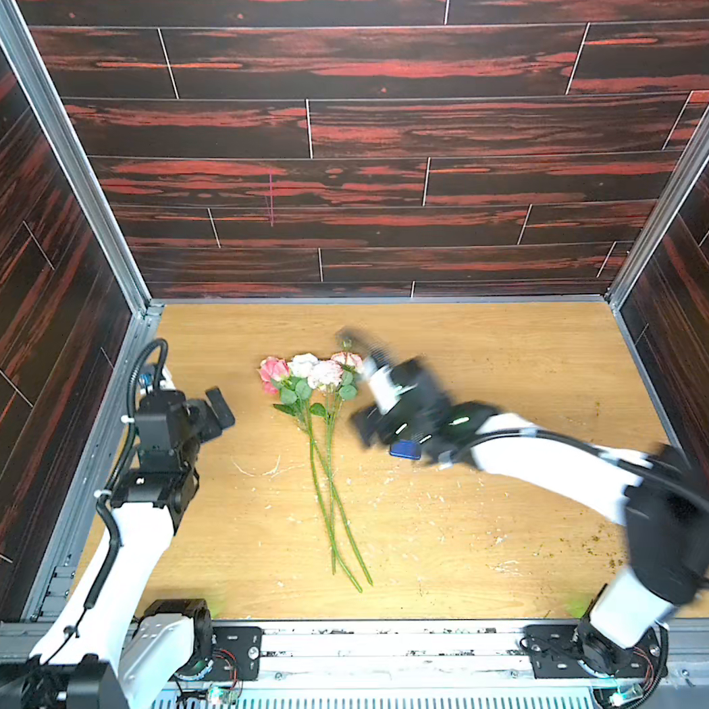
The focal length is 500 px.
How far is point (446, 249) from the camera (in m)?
1.125
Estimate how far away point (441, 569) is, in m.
0.831
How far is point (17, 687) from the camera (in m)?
0.388
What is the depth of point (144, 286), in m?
1.215
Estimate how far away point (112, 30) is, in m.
0.778
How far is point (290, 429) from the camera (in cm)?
100.2
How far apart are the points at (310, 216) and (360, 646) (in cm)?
79.7
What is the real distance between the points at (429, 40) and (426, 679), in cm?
98.0
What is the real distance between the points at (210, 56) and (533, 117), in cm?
56.7
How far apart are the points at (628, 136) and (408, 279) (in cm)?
52.3
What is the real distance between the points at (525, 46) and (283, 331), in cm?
72.9
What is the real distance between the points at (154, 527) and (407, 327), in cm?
76.7
